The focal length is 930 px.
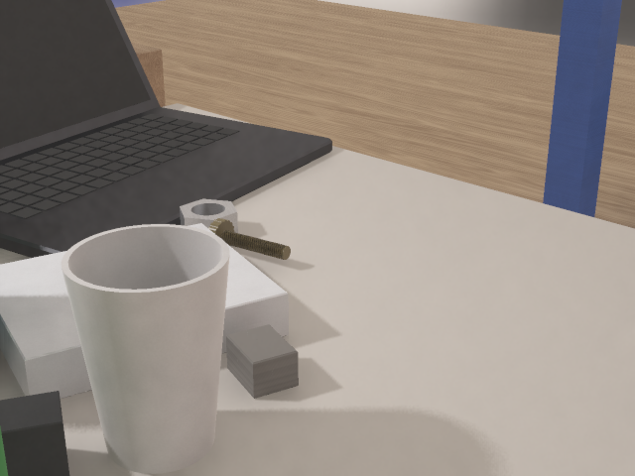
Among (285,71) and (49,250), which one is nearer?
(49,250)

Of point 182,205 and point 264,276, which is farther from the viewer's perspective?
point 182,205

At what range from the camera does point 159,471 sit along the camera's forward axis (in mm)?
427

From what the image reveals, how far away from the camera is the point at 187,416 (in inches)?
16.45

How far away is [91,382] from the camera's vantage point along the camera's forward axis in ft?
1.375

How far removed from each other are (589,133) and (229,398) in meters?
2.029

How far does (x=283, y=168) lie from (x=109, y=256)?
37.4 centimetres

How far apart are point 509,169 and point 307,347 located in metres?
2.590

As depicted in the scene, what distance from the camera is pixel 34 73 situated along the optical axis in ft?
2.815

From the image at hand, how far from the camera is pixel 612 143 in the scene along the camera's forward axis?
10.781 ft

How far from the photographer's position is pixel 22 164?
795 mm

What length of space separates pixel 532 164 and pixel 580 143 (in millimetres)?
719

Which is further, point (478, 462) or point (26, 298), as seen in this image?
point (26, 298)

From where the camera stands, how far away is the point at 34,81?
2.807 ft

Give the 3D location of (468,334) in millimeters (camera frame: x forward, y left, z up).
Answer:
(548, -89, -57)

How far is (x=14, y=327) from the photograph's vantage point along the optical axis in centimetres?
49.6

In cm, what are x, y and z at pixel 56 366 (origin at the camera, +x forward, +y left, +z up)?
(47.6, 13.4, -6.6)
